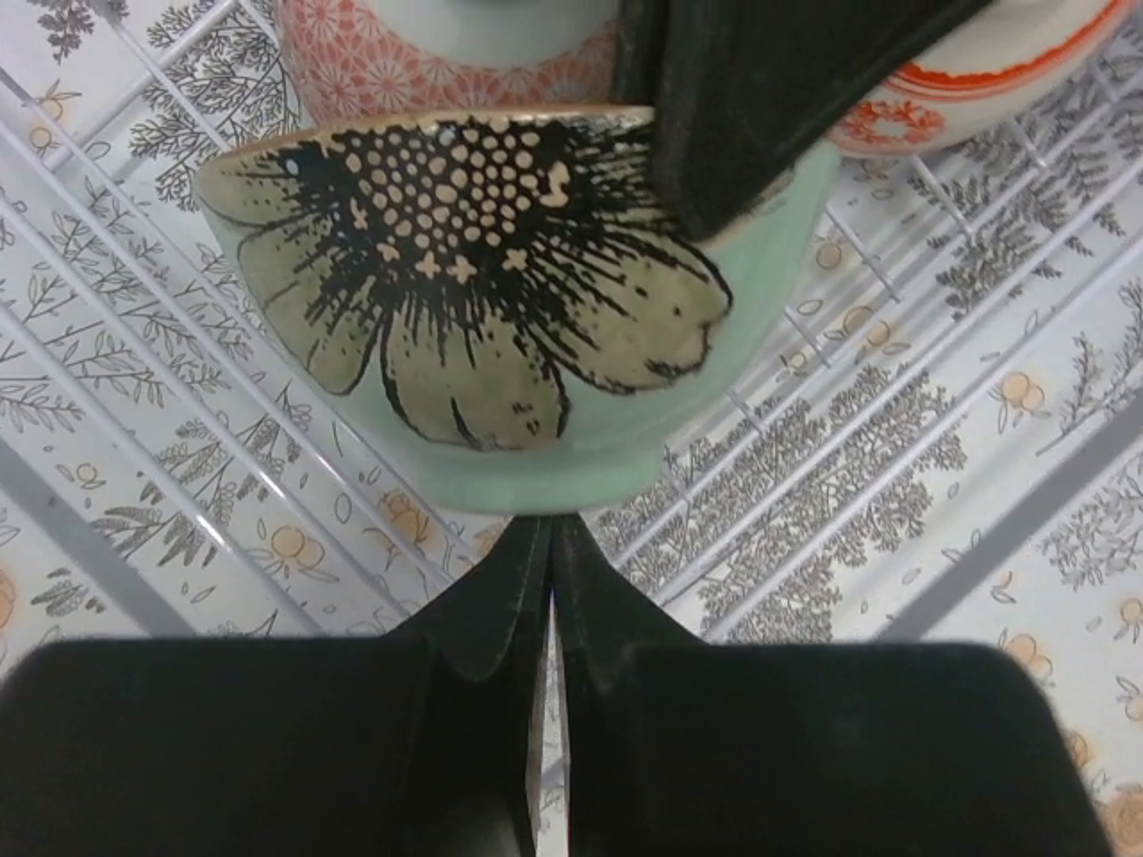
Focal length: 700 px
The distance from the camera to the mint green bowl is 9.4 cm.
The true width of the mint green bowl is 8.4 cm.
